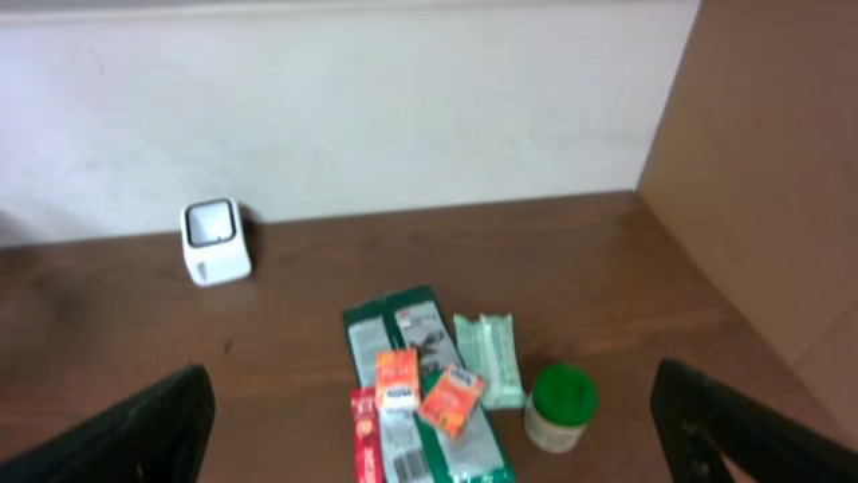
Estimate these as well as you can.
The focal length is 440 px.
Before approaching the pinched orange packet at x=451, y=400, the arm must first move 28 millimeters right and 307 millimeters down.
Aiming the tool tip at the barcode at x=406, y=462 without moving forward requires 22 millimeters left and 354 millimeters down.
